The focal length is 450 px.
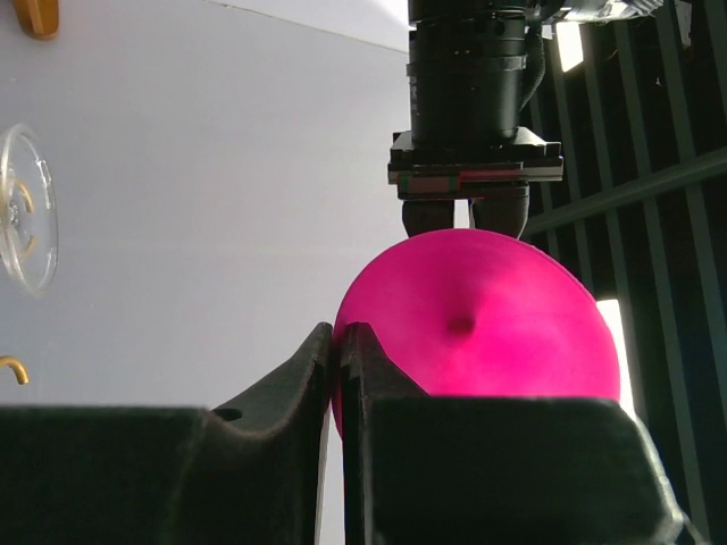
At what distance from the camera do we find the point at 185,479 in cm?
3.5

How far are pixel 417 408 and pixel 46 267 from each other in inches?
8.73

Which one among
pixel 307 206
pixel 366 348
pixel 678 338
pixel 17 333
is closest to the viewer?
pixel 366 348

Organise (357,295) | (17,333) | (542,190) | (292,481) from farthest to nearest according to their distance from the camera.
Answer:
(542,190) > (17,333) > (357,295) > (292,481)

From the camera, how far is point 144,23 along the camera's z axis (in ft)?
2.075

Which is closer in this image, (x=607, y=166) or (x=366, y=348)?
(x=366, y=348)

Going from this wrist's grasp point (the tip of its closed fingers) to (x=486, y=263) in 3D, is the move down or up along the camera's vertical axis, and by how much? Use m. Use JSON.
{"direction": "up", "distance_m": 0.021}

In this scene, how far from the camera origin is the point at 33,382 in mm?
519

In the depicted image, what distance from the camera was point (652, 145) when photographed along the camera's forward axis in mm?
1611

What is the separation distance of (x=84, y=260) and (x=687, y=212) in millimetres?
1824

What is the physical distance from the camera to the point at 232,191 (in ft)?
2.177

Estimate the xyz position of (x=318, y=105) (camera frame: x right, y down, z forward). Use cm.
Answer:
(-7.7, -28.8, 74.7)

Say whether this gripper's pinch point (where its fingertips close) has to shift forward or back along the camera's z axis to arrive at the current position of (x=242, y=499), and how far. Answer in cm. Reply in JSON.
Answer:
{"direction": "back", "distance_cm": 9.7}

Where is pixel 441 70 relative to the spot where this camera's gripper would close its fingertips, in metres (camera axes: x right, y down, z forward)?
(0.045, -0.116, 0.065)

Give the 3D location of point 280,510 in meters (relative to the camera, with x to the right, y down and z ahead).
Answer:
(-0.013, 0.035, 0.066)

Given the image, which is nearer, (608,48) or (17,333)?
(17,333)

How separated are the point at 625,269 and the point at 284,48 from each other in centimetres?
153.8

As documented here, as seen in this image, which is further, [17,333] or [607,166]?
[607,166]

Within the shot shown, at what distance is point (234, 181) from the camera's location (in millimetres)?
667

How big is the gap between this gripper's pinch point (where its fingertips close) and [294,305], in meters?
0.547

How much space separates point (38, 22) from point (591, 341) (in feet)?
2.319

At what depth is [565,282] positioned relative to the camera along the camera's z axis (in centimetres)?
13.8

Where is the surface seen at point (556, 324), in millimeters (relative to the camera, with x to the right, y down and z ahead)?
(59, 15, 136)

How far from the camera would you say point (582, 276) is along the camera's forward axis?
1867mm

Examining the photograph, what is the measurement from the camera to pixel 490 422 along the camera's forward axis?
0.110 feet

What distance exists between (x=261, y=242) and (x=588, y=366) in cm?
59.0

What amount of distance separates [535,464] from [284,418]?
44 millimetres
